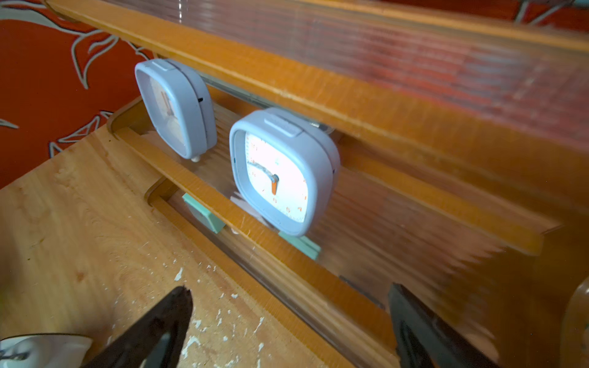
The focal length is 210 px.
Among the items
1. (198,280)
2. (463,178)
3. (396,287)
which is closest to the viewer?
(463,178)

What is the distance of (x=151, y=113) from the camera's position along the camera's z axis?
25.6 cm

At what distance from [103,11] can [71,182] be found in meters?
0.48

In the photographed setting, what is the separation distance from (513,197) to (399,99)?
1.82 inches

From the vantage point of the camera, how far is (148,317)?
0.07 meters

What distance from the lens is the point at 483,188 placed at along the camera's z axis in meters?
0.07

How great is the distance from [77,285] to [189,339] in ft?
0.73

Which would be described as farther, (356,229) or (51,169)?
(51,169)

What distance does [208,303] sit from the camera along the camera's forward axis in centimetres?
31.6

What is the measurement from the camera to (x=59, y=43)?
0.47m

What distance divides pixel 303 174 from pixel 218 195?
4.97 inches

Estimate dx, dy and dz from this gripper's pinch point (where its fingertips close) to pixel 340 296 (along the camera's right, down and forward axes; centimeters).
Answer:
(4.1, 3.7, 7.0)

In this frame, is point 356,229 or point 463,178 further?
point 356,229

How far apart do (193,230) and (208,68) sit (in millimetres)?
303

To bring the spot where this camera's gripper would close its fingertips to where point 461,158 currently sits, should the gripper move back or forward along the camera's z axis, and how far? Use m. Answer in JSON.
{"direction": "back", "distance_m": 0.028}

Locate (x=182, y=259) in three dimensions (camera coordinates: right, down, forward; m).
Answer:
(-0.182, 0.128, 0.355)

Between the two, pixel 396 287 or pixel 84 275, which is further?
pixel 84 275

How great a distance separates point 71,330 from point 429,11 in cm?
54.5

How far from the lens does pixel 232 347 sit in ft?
0.93

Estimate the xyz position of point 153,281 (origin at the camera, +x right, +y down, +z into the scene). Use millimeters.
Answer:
(-222, 157, 339)

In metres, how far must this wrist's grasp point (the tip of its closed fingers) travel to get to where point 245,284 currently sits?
0.24

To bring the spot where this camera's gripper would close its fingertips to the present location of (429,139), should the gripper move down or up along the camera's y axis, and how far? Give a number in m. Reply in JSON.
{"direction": "up", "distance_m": 0.063}

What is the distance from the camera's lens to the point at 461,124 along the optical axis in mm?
71

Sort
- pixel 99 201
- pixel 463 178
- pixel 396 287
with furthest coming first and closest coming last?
pixel 99 201, pixel 396 287, pixel 463 178

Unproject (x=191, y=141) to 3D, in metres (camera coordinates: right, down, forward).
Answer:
(-0.104, -0.038, 0.221)

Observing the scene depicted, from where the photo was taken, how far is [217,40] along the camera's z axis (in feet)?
0.39

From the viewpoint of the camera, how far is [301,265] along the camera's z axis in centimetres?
18.0
